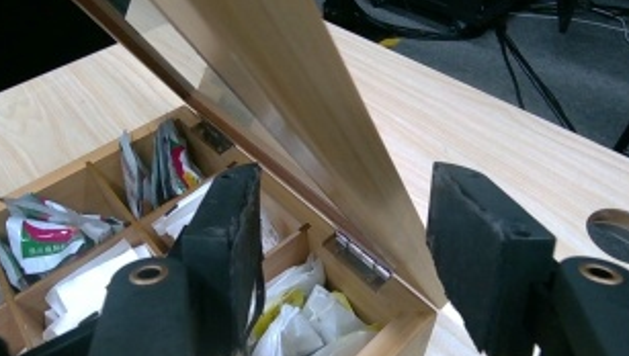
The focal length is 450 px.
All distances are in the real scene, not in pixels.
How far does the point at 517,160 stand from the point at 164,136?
0.286 metres

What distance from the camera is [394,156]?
389 mm

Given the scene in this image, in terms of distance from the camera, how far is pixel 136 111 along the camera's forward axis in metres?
0.448

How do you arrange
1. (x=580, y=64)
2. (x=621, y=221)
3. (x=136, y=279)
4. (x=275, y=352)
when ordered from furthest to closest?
(x=580, y=64) → (x=621, y=221) → (x=275, y=352) → (x=136, y=279)

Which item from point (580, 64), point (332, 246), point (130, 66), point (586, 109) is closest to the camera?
point (332, 246)

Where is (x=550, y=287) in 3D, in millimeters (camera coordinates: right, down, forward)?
(37, 17, 70)

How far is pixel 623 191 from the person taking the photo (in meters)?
0.353

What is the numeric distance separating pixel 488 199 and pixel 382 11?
186.0cm

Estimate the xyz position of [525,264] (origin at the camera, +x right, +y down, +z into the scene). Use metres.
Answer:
(0.033, 0.014, 0.070)

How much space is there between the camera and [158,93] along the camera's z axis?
0.468 m

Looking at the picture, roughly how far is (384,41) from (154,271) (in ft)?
5.769

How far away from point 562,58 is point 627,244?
1516 mm

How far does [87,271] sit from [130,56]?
0.359 meters

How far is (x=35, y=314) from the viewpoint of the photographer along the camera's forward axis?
0.228 meters

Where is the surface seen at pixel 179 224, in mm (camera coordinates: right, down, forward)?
(-80, 27, 263)

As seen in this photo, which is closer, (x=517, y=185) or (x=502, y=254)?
(x=502, y=254)

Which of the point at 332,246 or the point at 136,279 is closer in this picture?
the point at 136,279

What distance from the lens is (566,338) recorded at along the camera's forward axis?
0.065 metres

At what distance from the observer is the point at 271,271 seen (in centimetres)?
23.8

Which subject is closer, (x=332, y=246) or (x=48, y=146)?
(x=332, y=246)

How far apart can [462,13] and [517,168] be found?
1.452 metres

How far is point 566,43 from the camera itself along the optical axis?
166.0 cm

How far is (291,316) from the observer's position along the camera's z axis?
21.2cm
